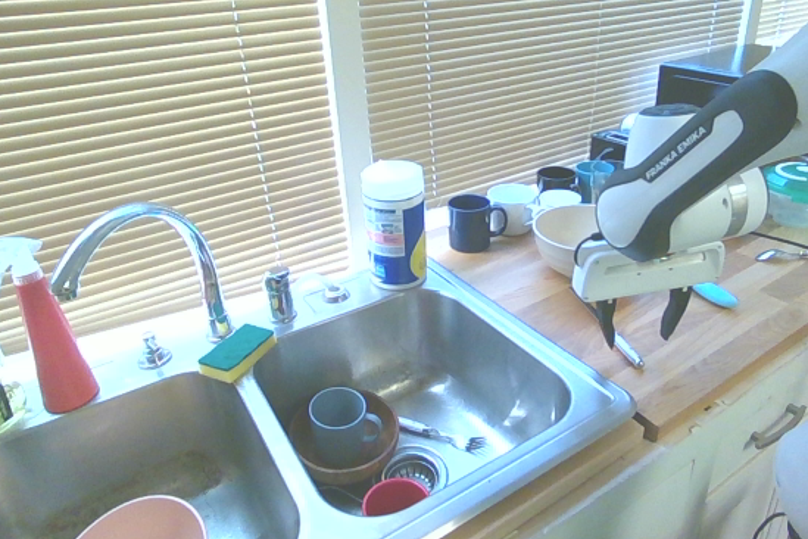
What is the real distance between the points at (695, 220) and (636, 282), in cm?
20.4
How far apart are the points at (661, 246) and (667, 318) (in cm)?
29.5
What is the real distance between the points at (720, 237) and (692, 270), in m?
0.174
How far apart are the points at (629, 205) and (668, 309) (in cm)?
31.1
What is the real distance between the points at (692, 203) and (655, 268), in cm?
25.6
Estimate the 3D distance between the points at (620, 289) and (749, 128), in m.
0.354
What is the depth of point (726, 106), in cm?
47.6
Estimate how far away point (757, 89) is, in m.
0.452
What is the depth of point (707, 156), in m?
0.498
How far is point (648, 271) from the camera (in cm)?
76.3
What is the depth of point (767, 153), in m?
0.464
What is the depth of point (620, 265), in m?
0.756
